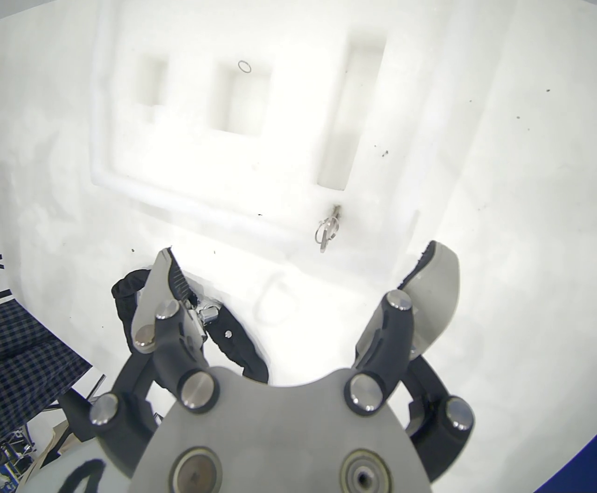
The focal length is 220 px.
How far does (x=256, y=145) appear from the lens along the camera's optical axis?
0.562 feet

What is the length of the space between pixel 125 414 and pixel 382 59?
0.209 meters

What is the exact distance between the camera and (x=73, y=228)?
1.080ft

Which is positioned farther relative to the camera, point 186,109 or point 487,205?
point 186,109

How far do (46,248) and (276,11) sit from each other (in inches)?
20.14

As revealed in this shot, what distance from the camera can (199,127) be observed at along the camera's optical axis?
18.4cm

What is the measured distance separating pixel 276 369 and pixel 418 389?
0.691 feet

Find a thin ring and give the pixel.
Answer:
(243,66)

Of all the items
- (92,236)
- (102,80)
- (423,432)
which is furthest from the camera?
(92,236)

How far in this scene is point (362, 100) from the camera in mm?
143

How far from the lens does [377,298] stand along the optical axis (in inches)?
7.82

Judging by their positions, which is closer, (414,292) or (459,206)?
(414,292)

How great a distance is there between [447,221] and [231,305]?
0.230m

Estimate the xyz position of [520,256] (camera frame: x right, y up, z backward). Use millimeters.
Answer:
(174, -16, -154)

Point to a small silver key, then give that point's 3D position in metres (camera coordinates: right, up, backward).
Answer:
(328,227), at (0.027, 0.005, -0.159)

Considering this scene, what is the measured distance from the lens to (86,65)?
25.3 centimetres

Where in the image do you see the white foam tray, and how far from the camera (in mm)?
[196, 186], 193 mm

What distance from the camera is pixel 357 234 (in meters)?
0.154

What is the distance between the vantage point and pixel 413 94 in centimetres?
12.8

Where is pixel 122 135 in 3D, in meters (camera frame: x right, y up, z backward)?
(-0.164, 0.098, -0.213)
